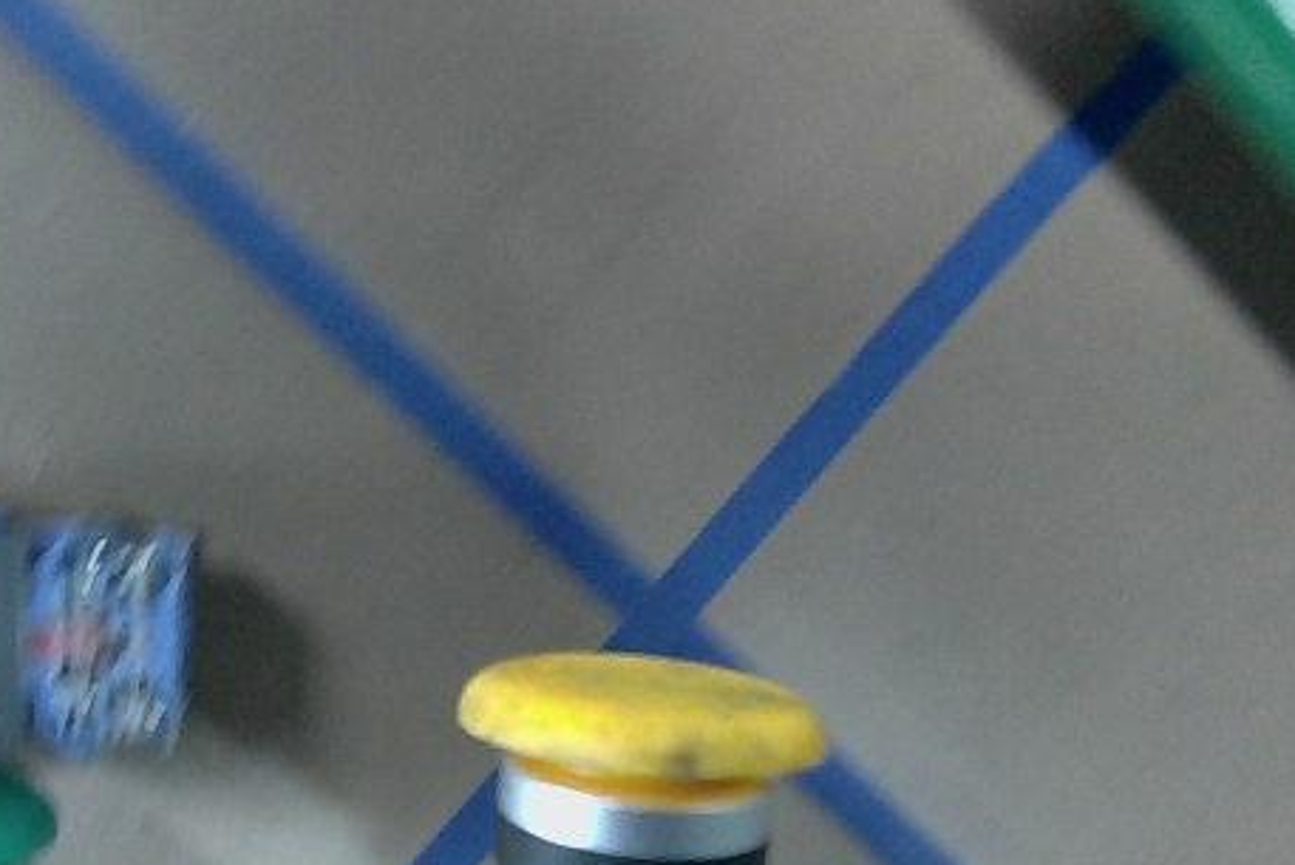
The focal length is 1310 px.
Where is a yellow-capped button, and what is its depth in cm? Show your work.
Location: (599, 721)
Edge pixels: (459, 708), (826, 743)
Size in pixels = √((826 - 459)² + (743 - 708)²) = 369 px
Actual size ≈ 4.0 cm
Depth = focal length × actual size / size in pixels = 1310 × 4.0 / 369 = 14.2 cm
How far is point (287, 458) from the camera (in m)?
0.23
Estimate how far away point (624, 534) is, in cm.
23.3
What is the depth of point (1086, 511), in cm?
24.2
